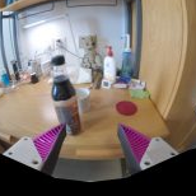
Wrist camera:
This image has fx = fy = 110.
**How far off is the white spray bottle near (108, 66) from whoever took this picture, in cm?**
58.6 centimeters.

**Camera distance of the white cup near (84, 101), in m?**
0.443 meters.

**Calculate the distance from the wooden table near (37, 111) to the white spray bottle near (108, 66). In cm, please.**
43.4 centimeters.

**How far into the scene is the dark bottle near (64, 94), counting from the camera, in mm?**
268 millimeters.

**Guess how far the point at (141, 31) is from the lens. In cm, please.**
48.8 centimeters.

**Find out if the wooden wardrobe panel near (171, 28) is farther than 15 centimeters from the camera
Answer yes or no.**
Yes.

